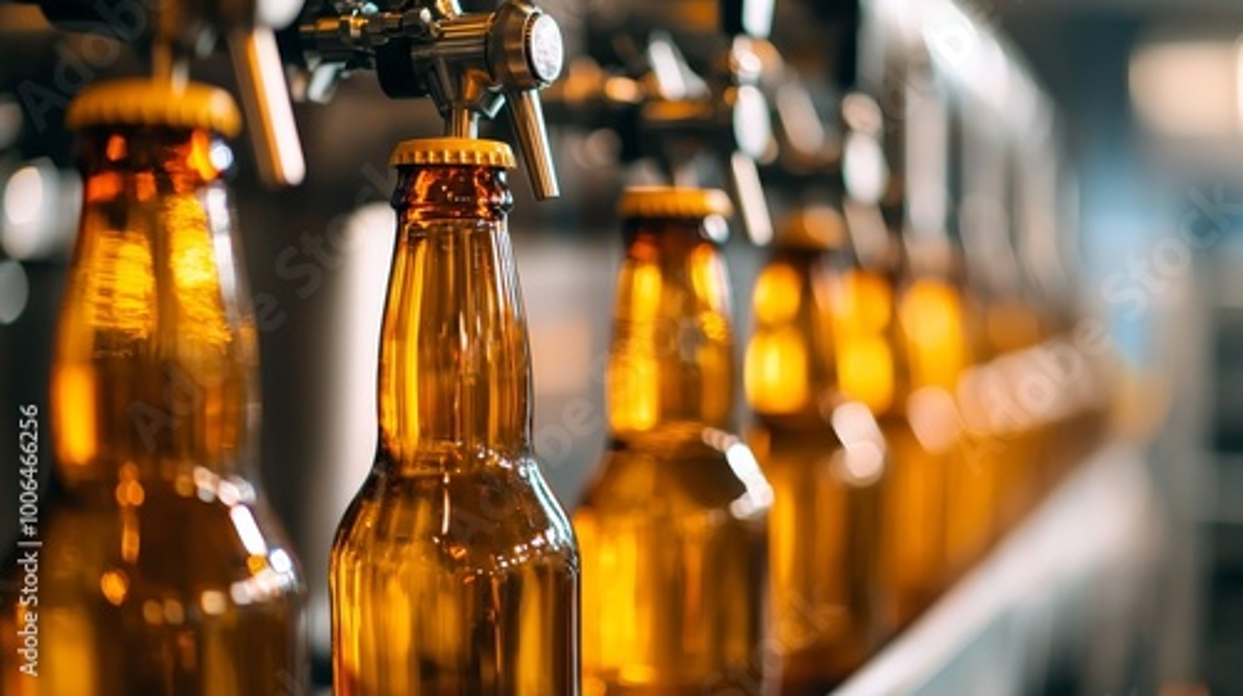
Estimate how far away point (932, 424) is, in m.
1.135
